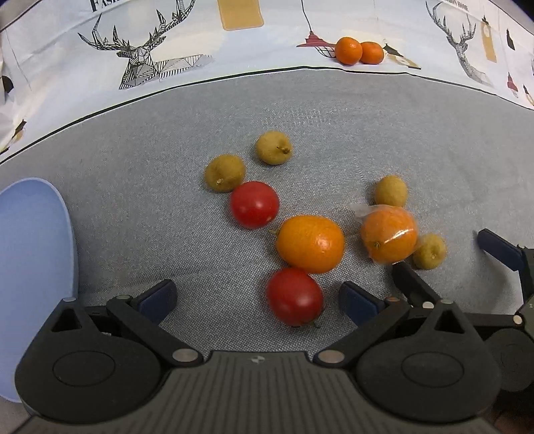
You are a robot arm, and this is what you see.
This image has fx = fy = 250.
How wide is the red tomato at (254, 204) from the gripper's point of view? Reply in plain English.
Just about 0.03 metres.

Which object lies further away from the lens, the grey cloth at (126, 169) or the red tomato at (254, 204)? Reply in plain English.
The grey cloth is the farther one.

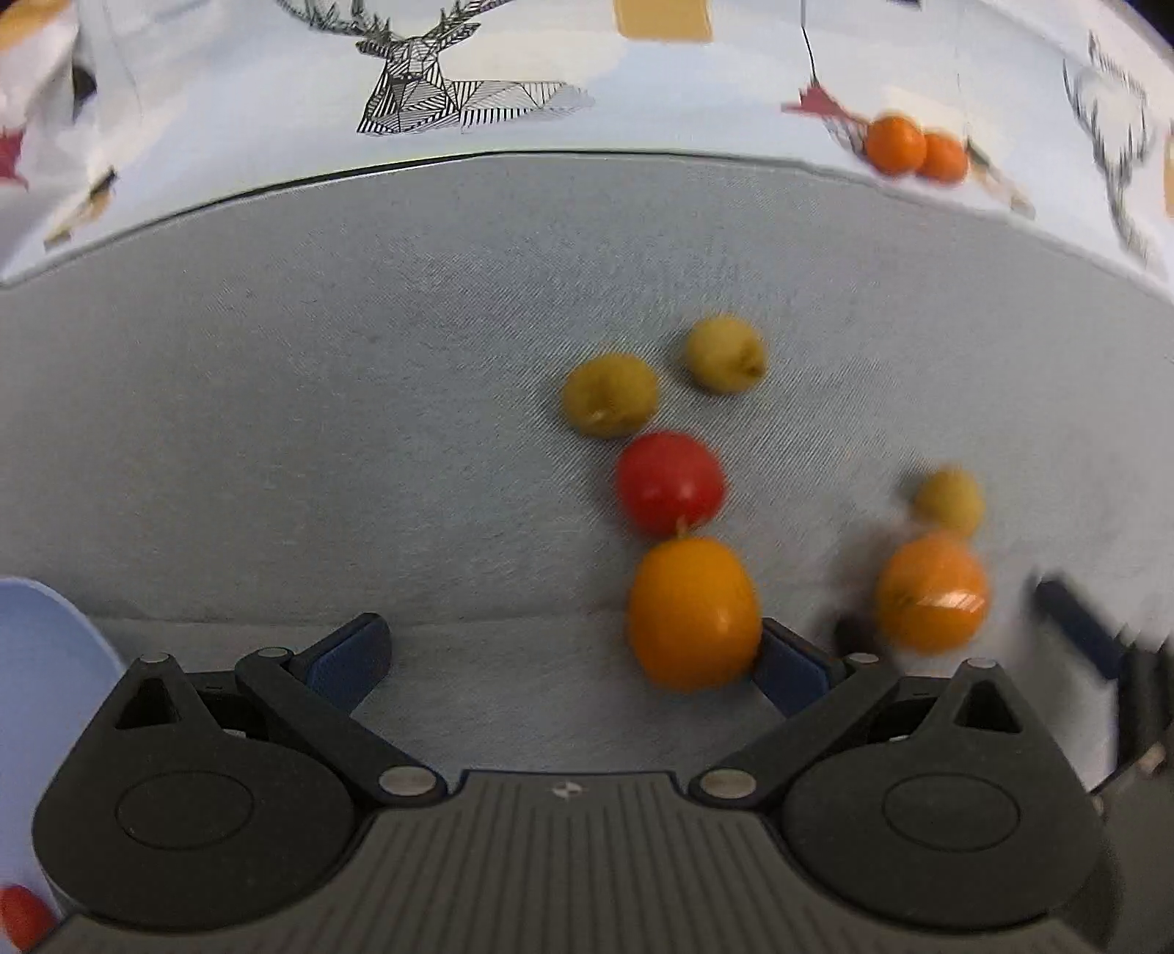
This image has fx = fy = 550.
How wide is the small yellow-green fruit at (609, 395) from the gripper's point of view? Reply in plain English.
Just about 0.03 metres.

